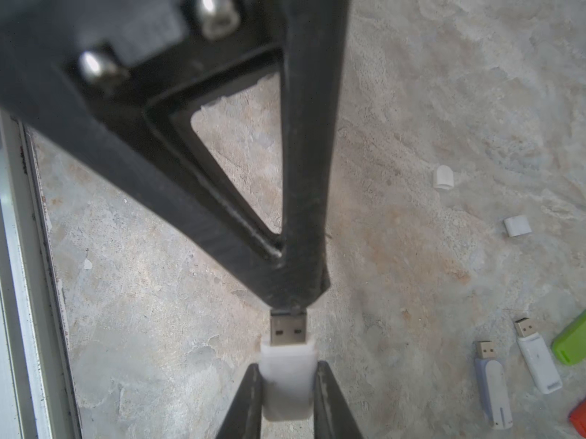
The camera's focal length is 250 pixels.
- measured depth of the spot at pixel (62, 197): 0.20 m
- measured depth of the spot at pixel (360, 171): 0.24 m
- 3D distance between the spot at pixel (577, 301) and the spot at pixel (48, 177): 0.48 m
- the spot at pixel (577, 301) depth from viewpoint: 0.23 m
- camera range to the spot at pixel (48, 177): 0.21 m
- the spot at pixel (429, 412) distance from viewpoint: 0.19 m
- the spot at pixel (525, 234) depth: 0.24 m
